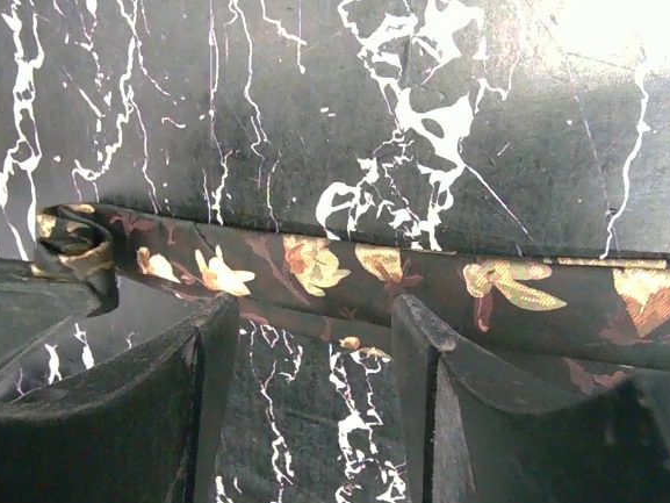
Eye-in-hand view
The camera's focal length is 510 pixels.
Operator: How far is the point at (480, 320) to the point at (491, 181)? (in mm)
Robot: 48 millimetres
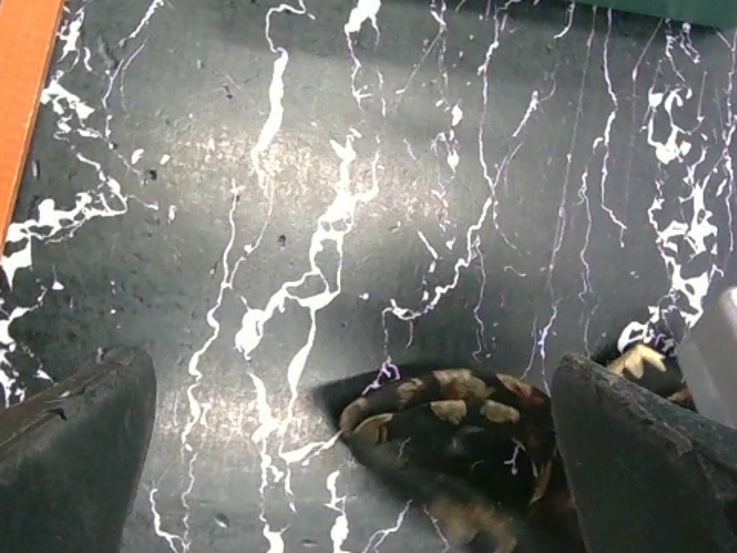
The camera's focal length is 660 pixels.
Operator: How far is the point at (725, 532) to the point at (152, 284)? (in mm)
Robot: 255 millimetres
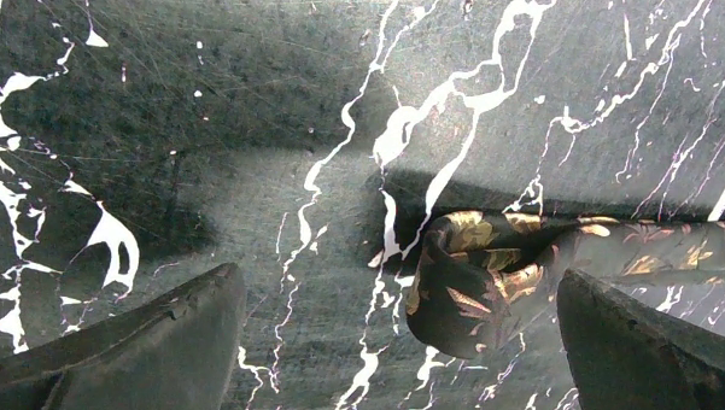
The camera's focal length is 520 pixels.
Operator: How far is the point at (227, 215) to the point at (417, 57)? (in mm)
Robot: 74 millimetres
